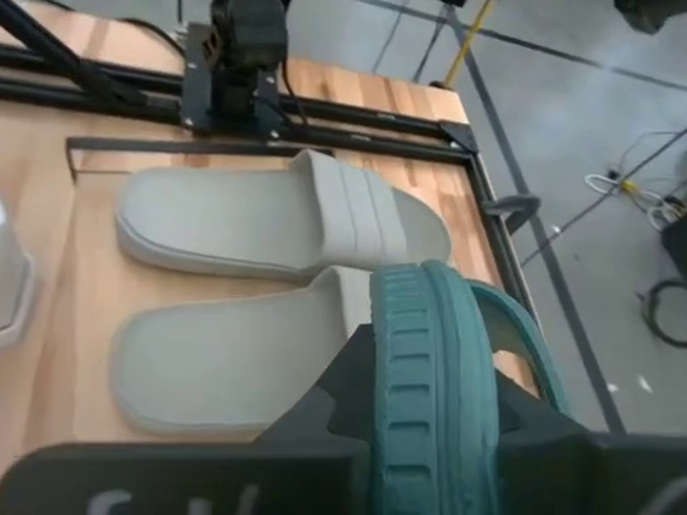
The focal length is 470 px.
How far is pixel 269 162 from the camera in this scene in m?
0.61

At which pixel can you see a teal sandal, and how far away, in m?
(427,356), 0.075 m

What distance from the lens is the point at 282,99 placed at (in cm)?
66.2

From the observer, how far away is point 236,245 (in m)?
0.33

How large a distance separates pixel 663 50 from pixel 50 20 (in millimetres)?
4557

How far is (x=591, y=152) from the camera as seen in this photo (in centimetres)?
258.9

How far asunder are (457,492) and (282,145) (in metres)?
0.61

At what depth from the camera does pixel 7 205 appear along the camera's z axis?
0.48 metres

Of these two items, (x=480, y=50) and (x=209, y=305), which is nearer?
(x=209, y=305)

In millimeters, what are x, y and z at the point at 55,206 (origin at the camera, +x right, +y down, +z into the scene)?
(-301, -53, 492)

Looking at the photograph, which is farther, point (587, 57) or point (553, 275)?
point (587, 57)

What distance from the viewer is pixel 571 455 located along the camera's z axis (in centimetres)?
4.4

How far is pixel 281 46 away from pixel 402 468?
20.64 inches

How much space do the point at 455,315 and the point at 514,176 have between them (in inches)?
92.60

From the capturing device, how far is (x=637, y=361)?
1.86 meters

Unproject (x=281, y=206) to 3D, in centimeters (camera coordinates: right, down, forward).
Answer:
(-4.8, -3.9, 36.0)

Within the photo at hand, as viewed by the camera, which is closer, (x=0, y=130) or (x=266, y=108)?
(x=0, y=130)

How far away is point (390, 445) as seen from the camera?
6.6 cm
